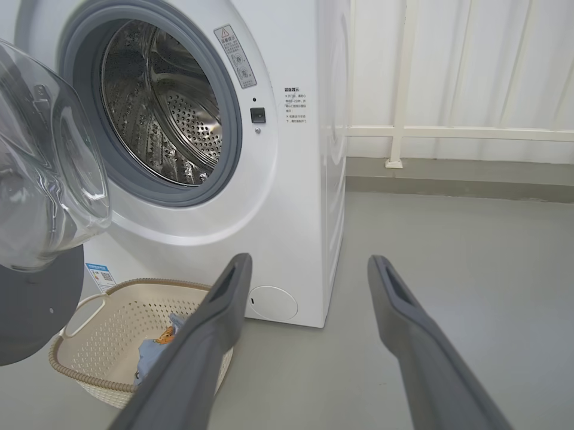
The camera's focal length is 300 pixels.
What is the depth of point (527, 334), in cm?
59.7
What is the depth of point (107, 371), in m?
0.575
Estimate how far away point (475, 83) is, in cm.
108.3
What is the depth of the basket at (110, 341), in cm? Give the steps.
Real span ≈ 22.7 cm
Edge pixels: (79, 384), (157, 279)
Span in pixels = √((157 − 79)² + (384 − 279)²) = 131 px
Depth = focal length × real span / span in pixels = 300 × 22.7 / 131 = 52.0 cm
